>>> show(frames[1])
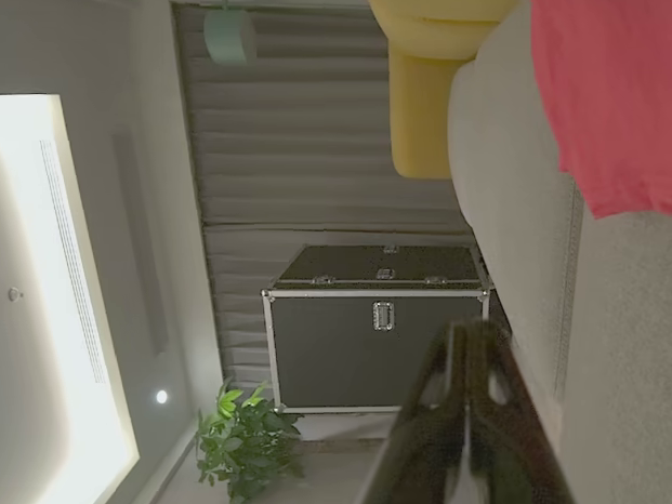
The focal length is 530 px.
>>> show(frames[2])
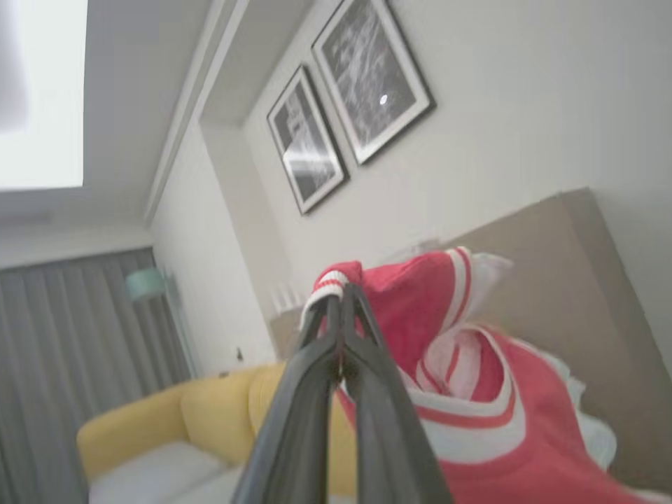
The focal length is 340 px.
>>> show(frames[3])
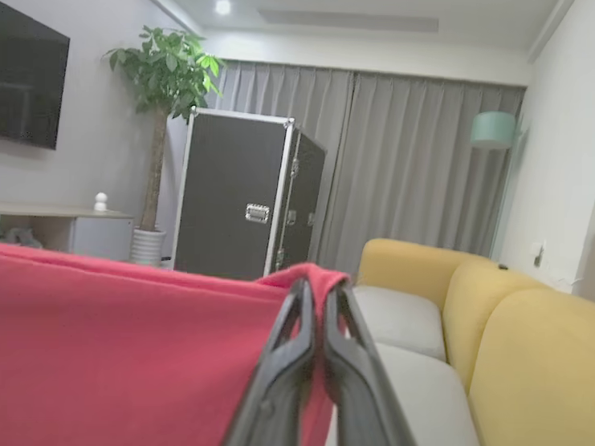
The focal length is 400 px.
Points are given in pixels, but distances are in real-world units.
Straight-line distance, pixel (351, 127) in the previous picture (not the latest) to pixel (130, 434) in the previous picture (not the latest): two hundred twenty-nine centimetres.
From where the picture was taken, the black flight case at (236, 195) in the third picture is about two hundred sixty centimetres away.
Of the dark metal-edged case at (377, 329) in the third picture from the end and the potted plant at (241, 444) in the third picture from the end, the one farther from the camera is the potted plant.
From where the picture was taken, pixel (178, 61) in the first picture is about three hundred seventy-two centimetres away.
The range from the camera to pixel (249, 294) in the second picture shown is one hundred ninety-one centimetres.
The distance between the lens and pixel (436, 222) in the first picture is three hundred seventy-two centimetres.
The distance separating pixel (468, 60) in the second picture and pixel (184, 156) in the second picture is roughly one hundred eighty-eight centimetres.
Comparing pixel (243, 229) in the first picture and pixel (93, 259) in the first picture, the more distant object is pixel (243, 229) in the first picture.
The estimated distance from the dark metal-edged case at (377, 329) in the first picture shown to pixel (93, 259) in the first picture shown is one hundred sixty-nine centimetres.
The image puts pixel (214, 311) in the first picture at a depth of four hundred twenty-one centimetres.
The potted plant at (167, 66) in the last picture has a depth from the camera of three hundred five centimetres.
